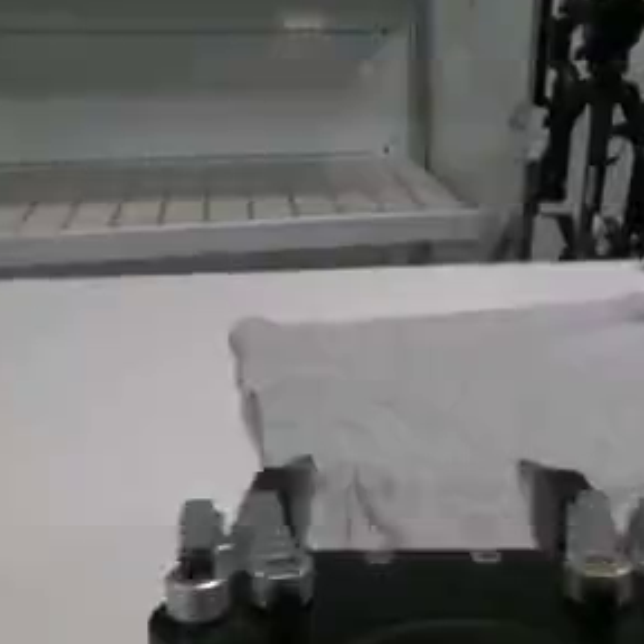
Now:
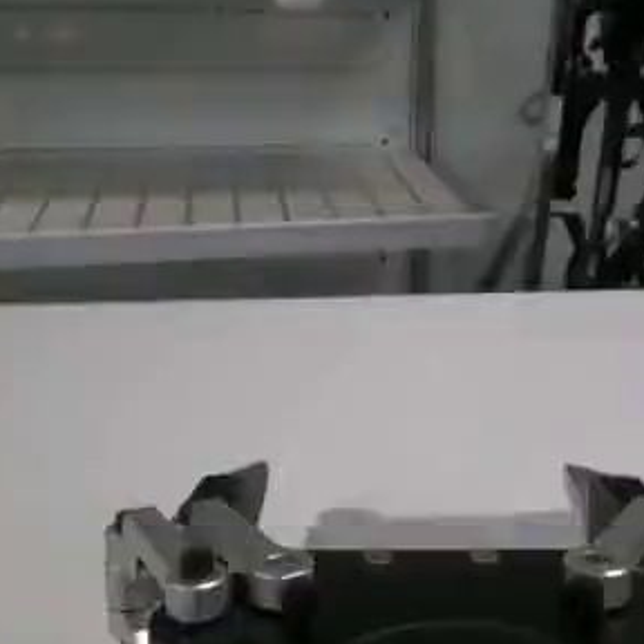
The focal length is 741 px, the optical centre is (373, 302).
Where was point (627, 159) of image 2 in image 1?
[611, 157]
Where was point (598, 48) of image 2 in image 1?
[582, 57]
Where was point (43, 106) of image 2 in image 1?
[70, 121]
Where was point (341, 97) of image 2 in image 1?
[344, 109]
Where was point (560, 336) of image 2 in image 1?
[535, 294]
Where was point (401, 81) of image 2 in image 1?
[400, 93]
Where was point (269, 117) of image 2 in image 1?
[278, 128]
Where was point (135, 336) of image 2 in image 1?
[170, 298]
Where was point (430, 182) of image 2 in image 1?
[428, 184]
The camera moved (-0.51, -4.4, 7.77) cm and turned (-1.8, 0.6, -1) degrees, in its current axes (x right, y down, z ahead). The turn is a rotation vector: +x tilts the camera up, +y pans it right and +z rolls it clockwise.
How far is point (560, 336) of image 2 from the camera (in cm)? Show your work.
Same point in image 1: (535, 294)
Lens distortion: small
Corrected for the turn = (535, 294) rotated by (1.8, -0.6, 1) degrees = (527, 274)
Disparity in y = 274 - 336 = -62 px
Pixels from centre = 274 - 302 = -28 px
Depth = (focal length * move down - pixels from centre * move ahead) / disparity = (741 * (-4.4) - (-28) * 7.77) / (-62) = (-3260.4 - (-217.56)) / (-62) = -3042.84 / (-62) = 49.1 cm
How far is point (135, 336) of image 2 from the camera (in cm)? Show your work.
Same point in image 1: (170, 298)
Lens distortion: small
Corrected for the turn = (170, 298) rotated by (1.8, -0.6, 1) degrees = (162, 271)
Disparity in y = 271 - 336 = -65 px
Pixels from centre = 271 - 302 = -31 px
Depth = (focal length * move down - pixels from centre * move ahead) / disparity = (741 * (-4.4) - (-31) * 7.77) / (-65) = (-3260.4 - (-240.87)) / (-65) = -3019.53 / (-65) = 46.5 cm
